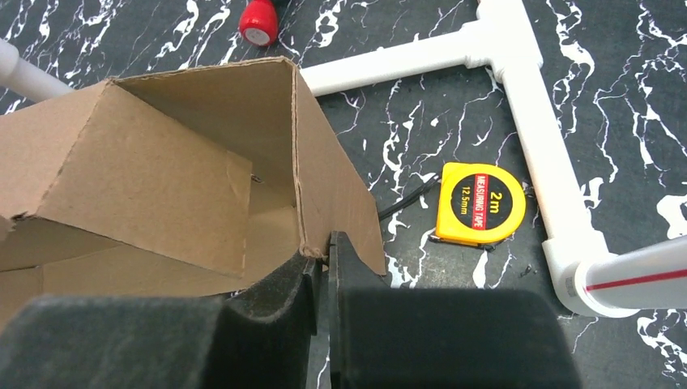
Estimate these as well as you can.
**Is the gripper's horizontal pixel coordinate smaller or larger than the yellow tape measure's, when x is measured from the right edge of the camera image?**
Larger.

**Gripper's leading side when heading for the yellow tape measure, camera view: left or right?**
Right.

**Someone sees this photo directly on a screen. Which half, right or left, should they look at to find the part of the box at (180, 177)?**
Left.

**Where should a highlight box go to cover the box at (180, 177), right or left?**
Left.

